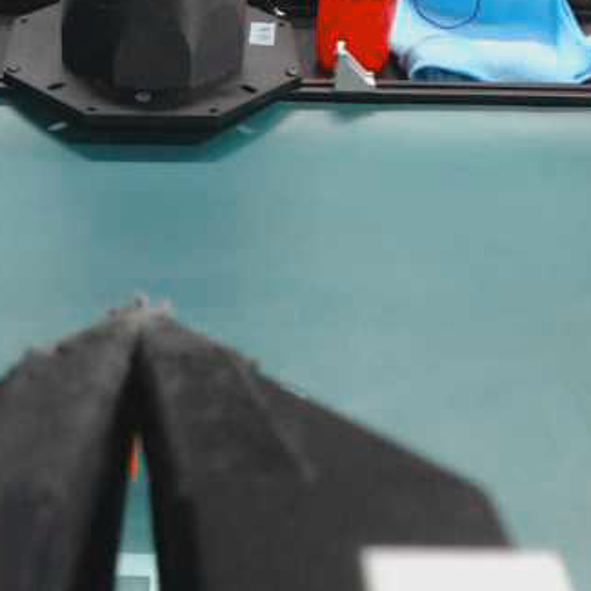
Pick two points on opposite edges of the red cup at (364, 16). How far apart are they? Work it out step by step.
Physical span ≈ 4.6 cm
Endpoints: (318, 13), (393, 19)
Span in pixels = √((393 - 318)² + (19 - 13)²) = 75 px
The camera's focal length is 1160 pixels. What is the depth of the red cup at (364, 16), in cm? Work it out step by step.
Depth = focal length · physical span / span in pixels = 1160 · 4.6 / 75 = 71.1 cm
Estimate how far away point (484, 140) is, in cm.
66.8
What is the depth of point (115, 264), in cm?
55.7
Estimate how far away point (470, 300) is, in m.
0.536
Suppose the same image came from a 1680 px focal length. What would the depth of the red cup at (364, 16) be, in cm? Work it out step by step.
Depth = focal length · physical span / span in pixels = 1680 · 4.6 / 75 = 103.0 cm
